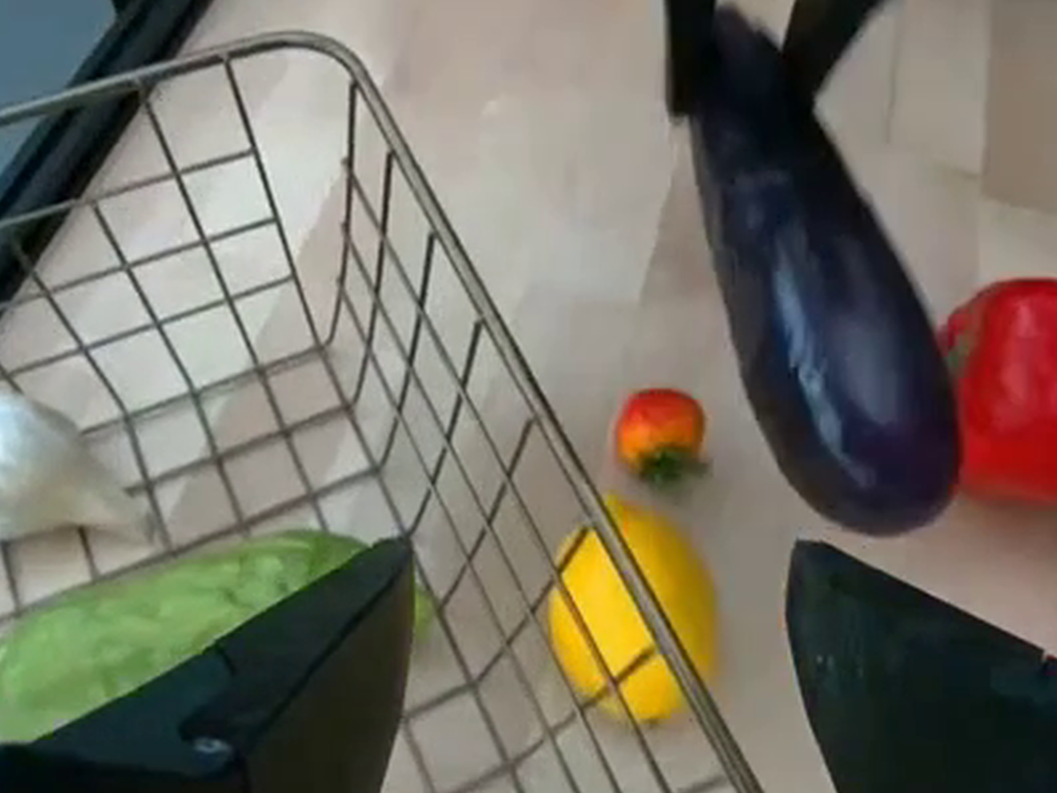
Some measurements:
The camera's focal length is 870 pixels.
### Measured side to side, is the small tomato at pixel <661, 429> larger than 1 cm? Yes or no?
yes

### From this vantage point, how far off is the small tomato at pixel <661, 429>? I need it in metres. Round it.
Depth: 0.30 m.

